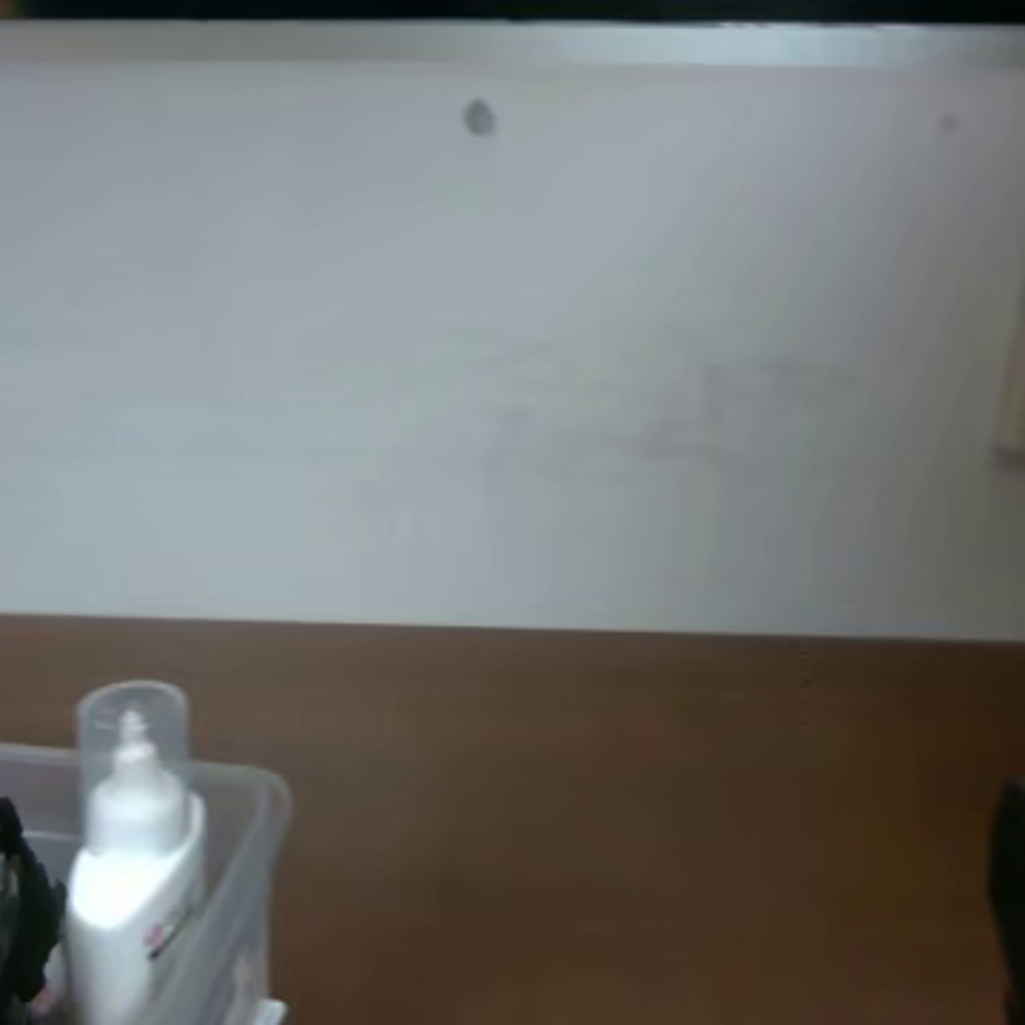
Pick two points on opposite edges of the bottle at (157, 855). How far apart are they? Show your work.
Actual size ≈ 3.4 cm
Endpoints: (81, 852), (200, 858)
Apparent size = √((200 − 81)² + (858 − 852)²) = 119 px
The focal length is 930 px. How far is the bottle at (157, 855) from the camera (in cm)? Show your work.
Distance = focal length × actual size ÷ apparent size = 930 × 3.4 ÷ 119 = 26.6 cm
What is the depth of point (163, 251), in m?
0.59
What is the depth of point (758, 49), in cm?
53.6
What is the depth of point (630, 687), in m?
0.58
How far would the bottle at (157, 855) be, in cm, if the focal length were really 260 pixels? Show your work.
Distance = focal length × actual size ÷ apparent size = 260 × 3.4 ÷ 119 = 7.4 cm
